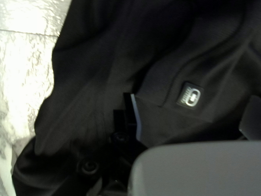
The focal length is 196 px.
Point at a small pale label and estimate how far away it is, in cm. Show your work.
Location: (190, 95)
Edges: (185, 107), (194, 85)
Span in the image = sqrt((194 - 185)^2 + (107 - 85)^2) = 24 px
True span: about 2.2 cm
Distance = focal length * true span / span in the image = 196 * 2.2 / 24 = 18.0 cm
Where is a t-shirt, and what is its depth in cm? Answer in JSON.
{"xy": [83, 87], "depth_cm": 18.5}
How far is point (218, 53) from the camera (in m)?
0.16
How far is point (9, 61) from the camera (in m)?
0.18
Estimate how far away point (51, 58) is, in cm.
17.3
